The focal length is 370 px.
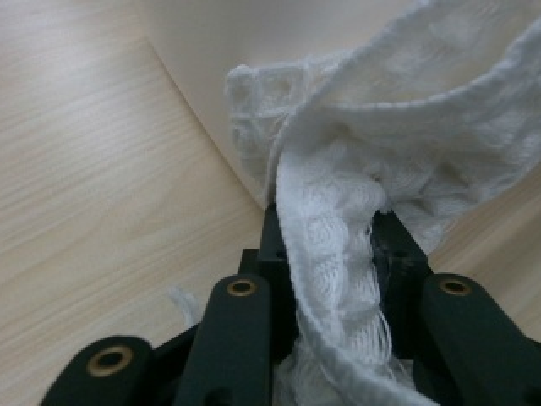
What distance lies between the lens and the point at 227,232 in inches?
7.25

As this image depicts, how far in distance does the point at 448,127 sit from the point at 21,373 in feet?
0.586

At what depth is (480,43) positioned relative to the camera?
3.09 inches

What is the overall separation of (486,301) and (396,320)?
20 millimetres

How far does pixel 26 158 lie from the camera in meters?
0.226

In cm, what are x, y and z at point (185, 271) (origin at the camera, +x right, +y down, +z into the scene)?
(-3.9, 3.2, 17.3)

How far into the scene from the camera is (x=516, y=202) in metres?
0.180

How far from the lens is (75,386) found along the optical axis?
0.055 meters

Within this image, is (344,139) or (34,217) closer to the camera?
(344,139)

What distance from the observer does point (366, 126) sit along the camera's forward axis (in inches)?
3.44

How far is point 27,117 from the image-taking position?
24.8 cm

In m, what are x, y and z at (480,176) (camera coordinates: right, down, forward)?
(0.055, -0.007, 0.092)

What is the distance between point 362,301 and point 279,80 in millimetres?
59

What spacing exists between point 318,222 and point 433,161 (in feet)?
0.118

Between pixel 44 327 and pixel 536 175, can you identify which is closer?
pixel 44 327

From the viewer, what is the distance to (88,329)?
0.161m

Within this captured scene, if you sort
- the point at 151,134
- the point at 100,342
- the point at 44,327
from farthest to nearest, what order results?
the point at 151,134, the point at 44,327, the point at 100,342
